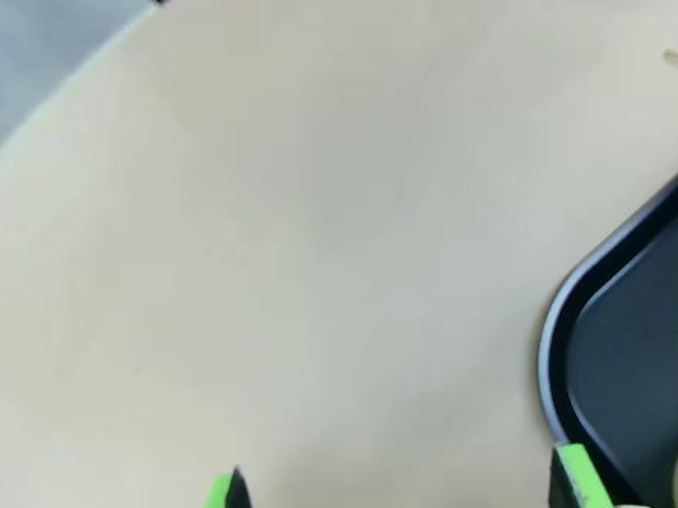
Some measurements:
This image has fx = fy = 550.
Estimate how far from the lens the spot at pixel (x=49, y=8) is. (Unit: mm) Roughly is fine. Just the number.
1595
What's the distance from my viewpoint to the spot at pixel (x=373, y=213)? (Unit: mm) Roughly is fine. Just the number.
257
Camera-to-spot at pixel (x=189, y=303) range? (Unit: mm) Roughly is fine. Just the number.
268
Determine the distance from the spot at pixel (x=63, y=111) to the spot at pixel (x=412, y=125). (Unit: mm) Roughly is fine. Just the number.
224
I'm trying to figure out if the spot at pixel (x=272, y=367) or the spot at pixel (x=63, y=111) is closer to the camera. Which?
spot at pixel (x=272, y=367)
